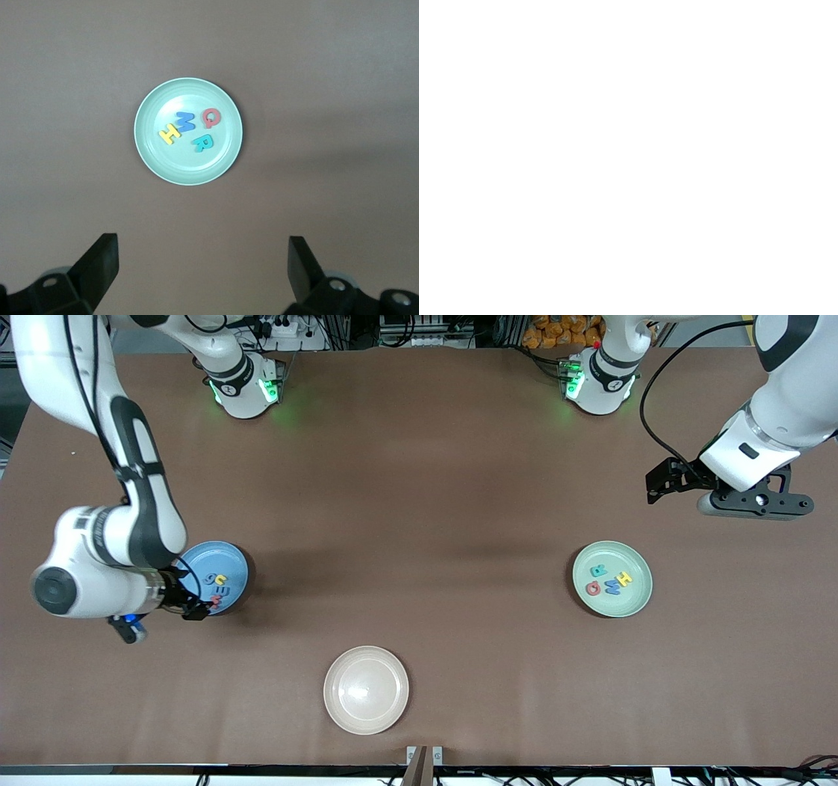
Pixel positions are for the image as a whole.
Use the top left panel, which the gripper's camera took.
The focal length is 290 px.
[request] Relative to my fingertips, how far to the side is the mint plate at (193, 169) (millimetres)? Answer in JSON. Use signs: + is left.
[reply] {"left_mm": 45}
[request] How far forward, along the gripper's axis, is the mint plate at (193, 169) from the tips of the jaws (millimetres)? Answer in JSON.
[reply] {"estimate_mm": 393}
